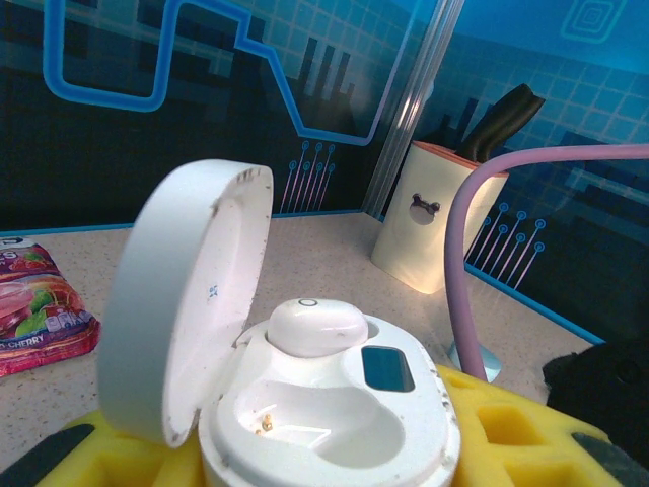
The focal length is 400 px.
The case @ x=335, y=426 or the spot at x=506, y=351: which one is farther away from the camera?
the spot at x=506, y=351
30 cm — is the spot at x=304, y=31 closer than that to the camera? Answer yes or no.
no
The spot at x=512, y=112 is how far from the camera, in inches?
22 in
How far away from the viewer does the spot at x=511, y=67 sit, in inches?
29 in
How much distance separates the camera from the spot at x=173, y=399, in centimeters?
5 cm
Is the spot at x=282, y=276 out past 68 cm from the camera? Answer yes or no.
no
